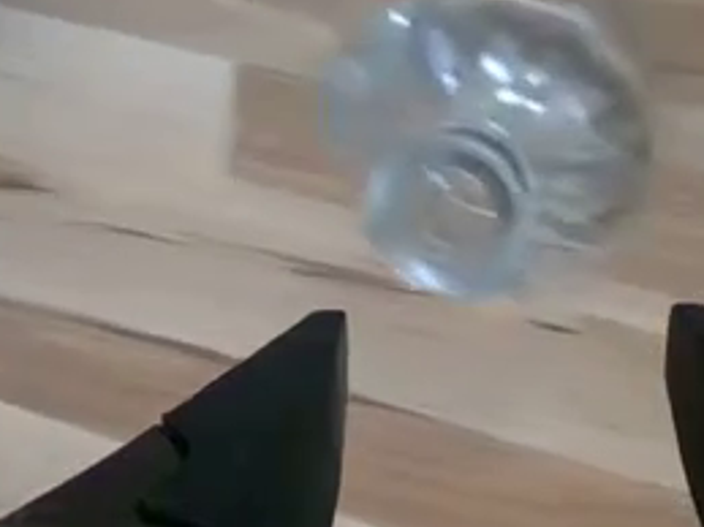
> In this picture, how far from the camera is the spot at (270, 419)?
The depth is 7.6 centimetres.
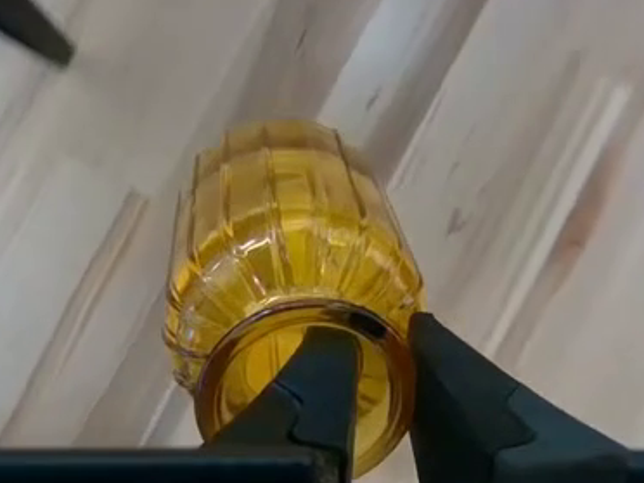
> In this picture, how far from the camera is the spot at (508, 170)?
The depth is 26.9 centimetres.
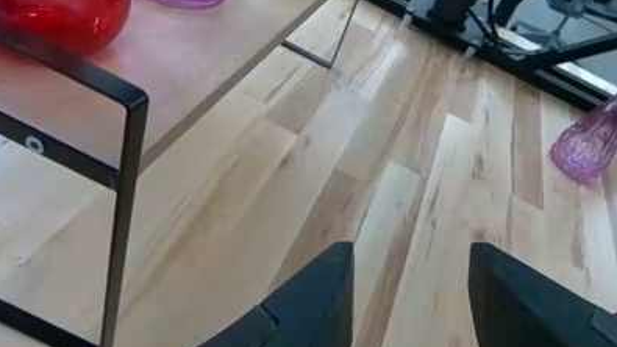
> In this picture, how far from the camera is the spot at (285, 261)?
The depth is 37.3 centimetres.
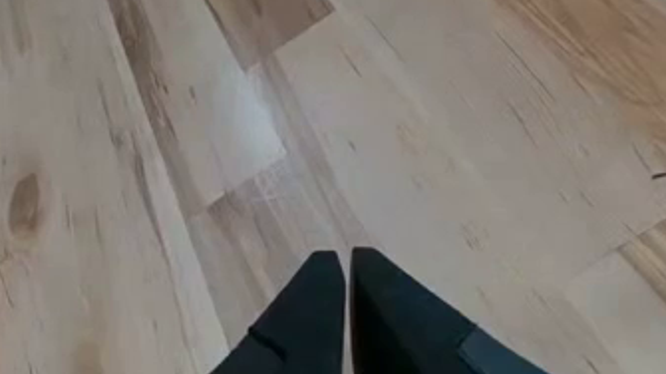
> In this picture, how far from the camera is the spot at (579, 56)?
The depth is 20.0 centimetres.
